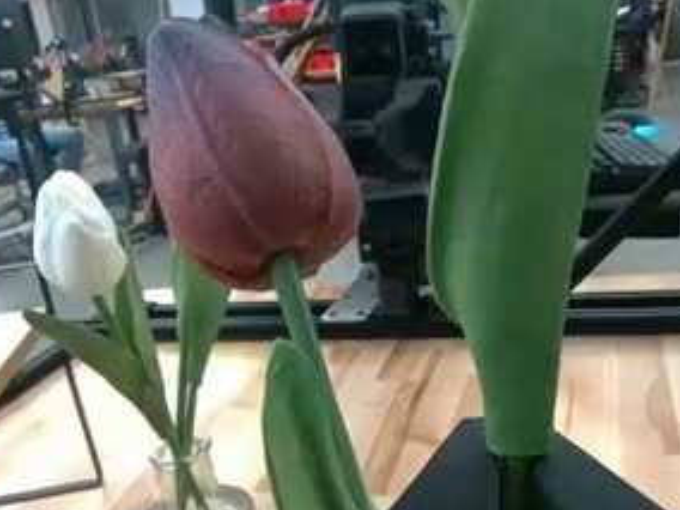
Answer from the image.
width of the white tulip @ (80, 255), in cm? Roughly 2.9 cm
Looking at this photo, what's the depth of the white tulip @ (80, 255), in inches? Roughly 11.5 in
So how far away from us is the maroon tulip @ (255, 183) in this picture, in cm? Roughly 12.1 cm
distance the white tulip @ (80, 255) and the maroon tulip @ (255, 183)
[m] Roughly 0.201 m
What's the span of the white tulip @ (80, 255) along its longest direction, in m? Roughly 0.046 m
